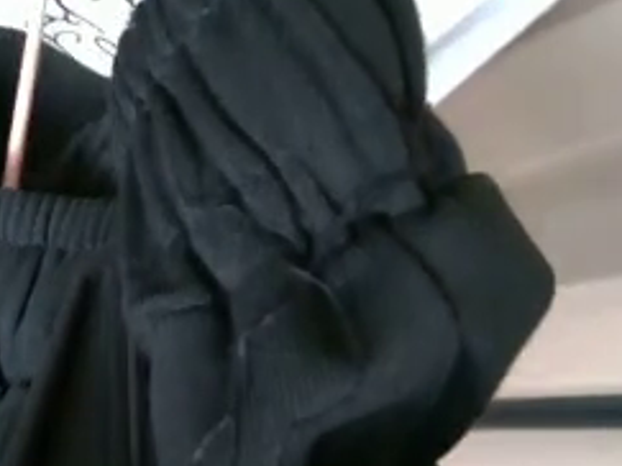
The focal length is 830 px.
* **the surface at (559, 231) z distance from camera:** 776 mm.
* **camera-to-surface at (607, 37) distance:** 702 mm.
* **the surface at (597, 293) distance to camera:** 729 mm.
* **the surface at (500, 96) depth (from camera):** 791 mm.
